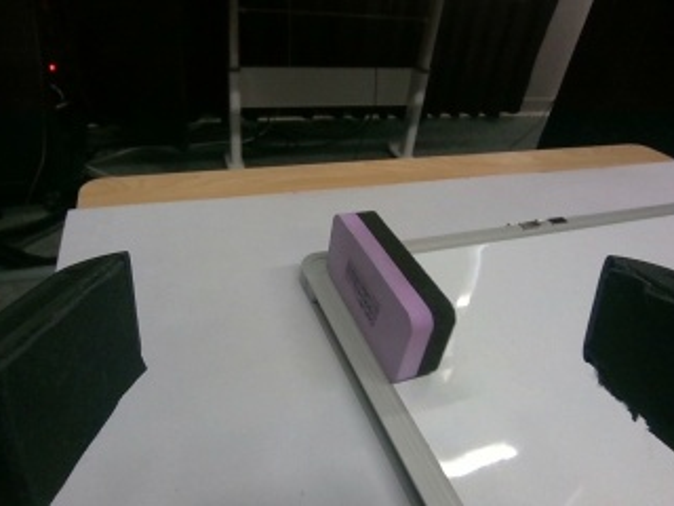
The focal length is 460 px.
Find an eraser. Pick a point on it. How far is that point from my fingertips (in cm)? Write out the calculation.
Where the fingertips would meet: at (357, 283), depth ≈ 11.4 cm
Eraser: at (397, 302), depth ≈ 23.7 cm
Ahead = object depth − fingertip depth = 23.7 − 11.4 = 12.3 cm
Right of the fingertips ≈ 3.1 cm
Down from the fingertips ≈ 1.8 cm
Straight-line distance = √(ahead² + right² + down²) = √(12.3² + 3.1² + 1.8²) = 12.8 cm
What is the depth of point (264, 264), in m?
0.348
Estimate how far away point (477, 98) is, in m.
2.550
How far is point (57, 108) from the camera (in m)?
1.527
